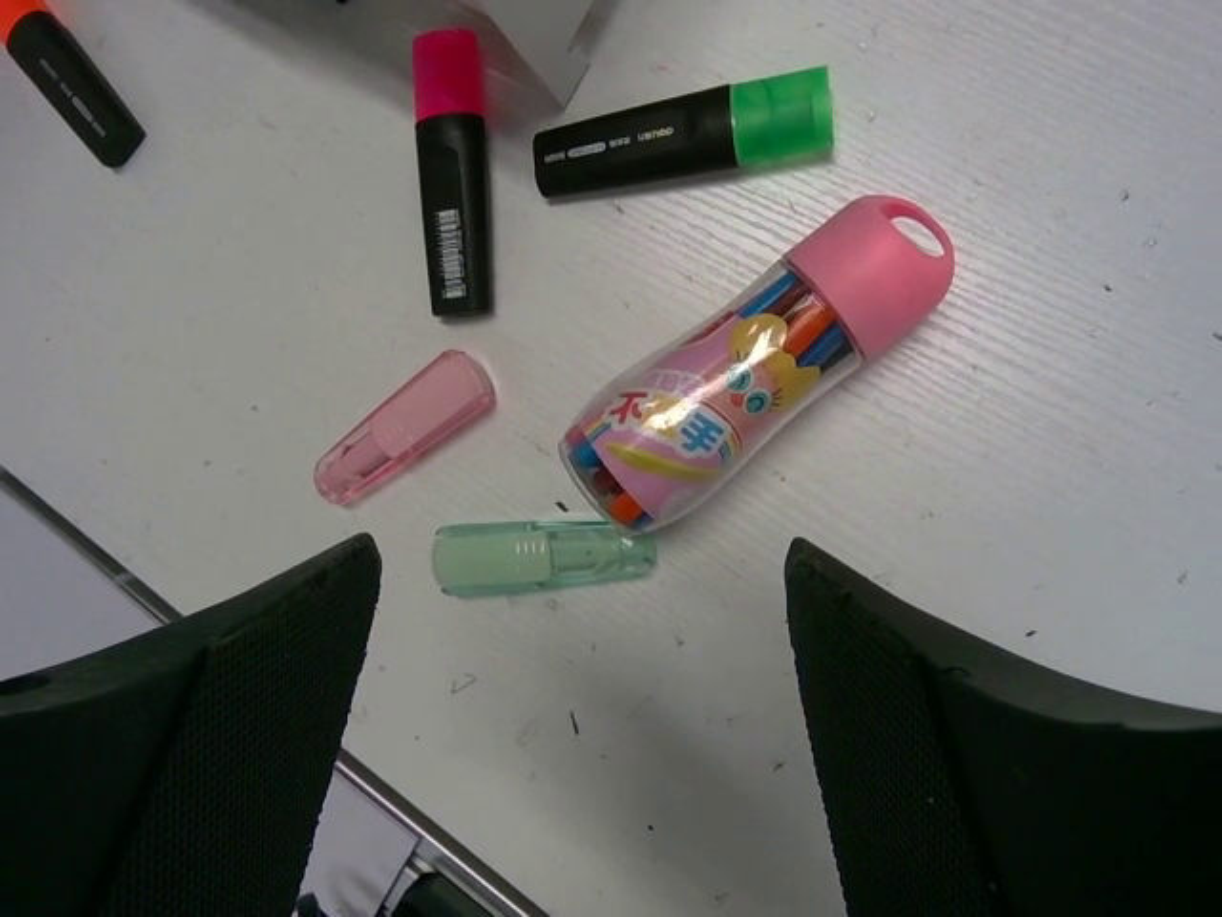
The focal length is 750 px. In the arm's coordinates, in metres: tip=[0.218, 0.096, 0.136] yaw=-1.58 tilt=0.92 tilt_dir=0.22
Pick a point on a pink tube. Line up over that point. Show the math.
Pink tube: pixel (755, 373)
Where the gripper would land: (674, 521)
Offset right in the picture ≈ 0.027 m
Offset up in the picture ≈ 0.046 m
Picture right, in the arm's axes = (cos(yaw), sin(yaw)) = (cos(-1.58), sin(-1.58)) = (-0.009, -1.000)
Picture up, in the arm's axes = (-sin(yaw), cos(yaw)) = (1.000, -0.009)
Move = offset right × picture right + offset up × picture up = 0.027 × (-0.009, -1.000) + 0.046 × (1.000, -0.009) = (0.046, -0.027) m
Goal = tip + move = (0.218, 0.096) + (0.046, -0.027) = (0.264, 0.069) m
Length of the move = √(0.046² + (-0.027)²) = 0.053 m
Lined up already (within 0.02 m)? 0.053 ≥ 0.02, so no
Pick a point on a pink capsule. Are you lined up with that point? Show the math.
Pink capsule: pixel (405, 428)
Where the gripper would land: (674, 521)
Offset right in the picture ≈ -0.110 m
Offset up in the picture ≈ 0.031 m
Picture right, in the arm's axes = (cos(yaw), sin(yaw)) = (cos(-1.58), sin(-1.58)) = (-0.009, -1.000)
Picture up, in the arm's axes = (-sin(yaw), cos(yaw)) = (1.000, -0.009)
Move = offset right × picture right + offset up × picture up = -0.110 × (-0.009, -1.000) + 0.031 × (1.000, -0.009) = (0.032, 0.110) m
Goal = tip + move = (0.218, 0.096) + (0.032, 0.110) = (0.250, 0.206) m
Length of the move = √(0.032² + 0.110²) = 0.115 m
Lined up (within 0.02 m)? 0.115 ≥ 0.02, so no
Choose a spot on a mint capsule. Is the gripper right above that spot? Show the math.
Mint capsule: pixel (541, 560)
Where the gripper would land: (674, 521)
Offset right in the picture ≈ -0.053 m
Offset up in the picture ≈ -0.017 m
Picture right, in the arm's axes = (cos(yaw), sin(yaw)) = (cos(-1.58), sin(-1.58)) = (-0.009, -1.000)
Picture up, in the arm's axes = (-sin(yaw), cos(yaw)) = (1.000, -0.009)
Move = offset right × picture right + offset up × picture up = -0.053 × (-0.009, -1.000) + (-0.017) × (1.000, -0.009) = (-0.017, 0.053) m
Goal = tip + move = (0.218, 0.096) + (-0.017, 0.053) = (0.201, 0.149) m
Length of the move = √((-0.017)² + 0.053²) = 0.056 m
Lined up (within 0.02 m)? 0.056 ≥ 0.02, so no
